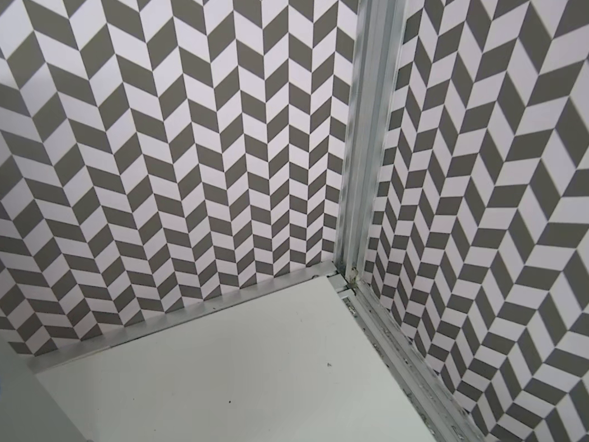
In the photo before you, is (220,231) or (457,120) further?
(220,231)

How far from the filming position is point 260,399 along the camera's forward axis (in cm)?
37.1

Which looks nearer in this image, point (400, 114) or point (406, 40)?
point (406, 40)

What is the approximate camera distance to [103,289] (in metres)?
0.416

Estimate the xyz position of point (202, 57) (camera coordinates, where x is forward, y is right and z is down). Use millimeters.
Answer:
(342, -80, -132)

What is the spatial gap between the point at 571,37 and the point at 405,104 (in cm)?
15.3

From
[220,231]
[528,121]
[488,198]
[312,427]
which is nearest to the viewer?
[528,121]

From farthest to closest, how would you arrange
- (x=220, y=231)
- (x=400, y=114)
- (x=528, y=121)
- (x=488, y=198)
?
(x=220, y=231) → (x=400, y=114) → (x=488, y=198) → (x=528, y=121)

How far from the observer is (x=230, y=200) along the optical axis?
0.430 metres

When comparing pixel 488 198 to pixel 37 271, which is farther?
pixel 37 271

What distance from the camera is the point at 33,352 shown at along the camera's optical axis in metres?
0.415

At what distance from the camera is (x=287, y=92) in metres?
0.394

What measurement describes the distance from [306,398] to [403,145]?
10.48 inches

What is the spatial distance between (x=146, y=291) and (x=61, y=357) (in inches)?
4.74

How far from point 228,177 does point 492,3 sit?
266 mm

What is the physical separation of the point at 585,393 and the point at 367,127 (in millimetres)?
294

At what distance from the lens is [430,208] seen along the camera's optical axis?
0.387 metres

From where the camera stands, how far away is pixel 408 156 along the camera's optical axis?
40.0 cm

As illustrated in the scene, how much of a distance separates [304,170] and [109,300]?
27.1 centimetres

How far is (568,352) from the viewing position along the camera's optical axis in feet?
0.933

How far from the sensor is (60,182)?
1.125ft

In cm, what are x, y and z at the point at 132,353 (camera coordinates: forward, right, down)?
(40.7, -18.3, 14.4)

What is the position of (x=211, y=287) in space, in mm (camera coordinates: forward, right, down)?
(482, -107, 85)
